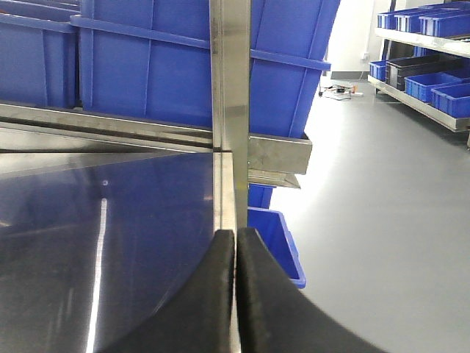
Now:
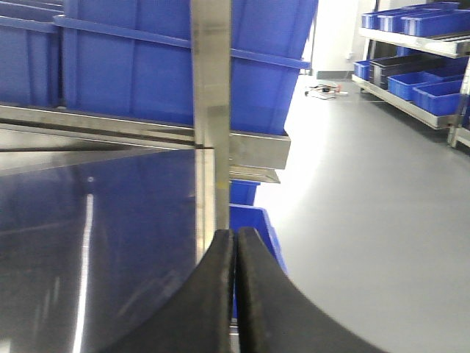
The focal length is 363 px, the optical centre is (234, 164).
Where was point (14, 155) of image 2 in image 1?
[31, 156]
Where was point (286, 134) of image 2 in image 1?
[306, 138]
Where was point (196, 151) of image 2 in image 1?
[214, 154]
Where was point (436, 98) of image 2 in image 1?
[455, 100]
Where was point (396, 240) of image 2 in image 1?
[414, 246]
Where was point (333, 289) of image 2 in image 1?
[349, 294]
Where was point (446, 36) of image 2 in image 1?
[466, 36]
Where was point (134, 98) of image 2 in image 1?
[150, 100]
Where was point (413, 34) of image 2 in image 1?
[431, 34]
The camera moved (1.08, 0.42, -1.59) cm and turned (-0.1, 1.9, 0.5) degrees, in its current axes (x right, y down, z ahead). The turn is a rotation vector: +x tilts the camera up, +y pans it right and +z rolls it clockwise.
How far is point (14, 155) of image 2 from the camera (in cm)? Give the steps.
In image 1: (31, 156)
Lens distortion: small
Without the rotation = (31, 156) rotated by (0.1, -1.9, -0.5) degrees = (15, 157)
Shift in y = 157 - 155 = 2 px, too small to triangulate
Depth ≈ 63.4 cm
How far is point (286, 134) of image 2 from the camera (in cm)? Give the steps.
In image 1: (306, 138)
Lens distortion: small
Without the rotation = (306, 138) rotated by (0.1, -1.9, -0.5) degrees = (293, 137)
Shift in x = 293 - 286 = 7 px, too small to triangulate
Depth ≈ 77.3 cm
